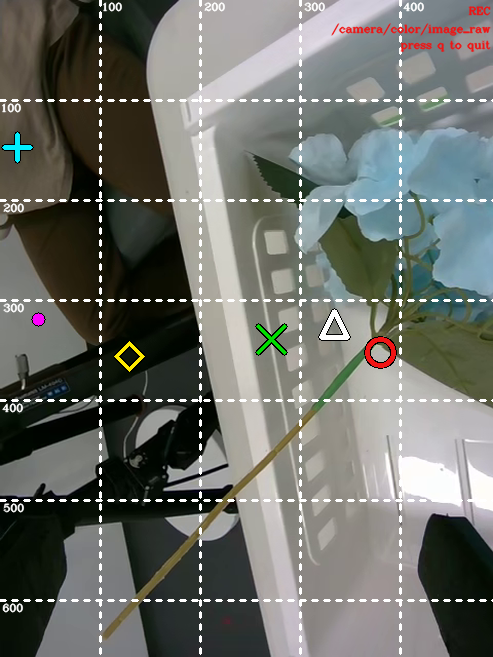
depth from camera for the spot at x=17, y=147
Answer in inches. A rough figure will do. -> 28
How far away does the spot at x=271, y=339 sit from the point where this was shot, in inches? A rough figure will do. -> 10
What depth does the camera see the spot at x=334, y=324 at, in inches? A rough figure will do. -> 12
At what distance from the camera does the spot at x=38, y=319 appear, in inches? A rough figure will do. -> 66
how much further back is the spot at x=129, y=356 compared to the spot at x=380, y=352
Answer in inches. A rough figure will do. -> 8
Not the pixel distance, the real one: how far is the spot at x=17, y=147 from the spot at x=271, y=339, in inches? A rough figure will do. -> 28
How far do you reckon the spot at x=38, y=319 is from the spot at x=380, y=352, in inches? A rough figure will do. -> 66
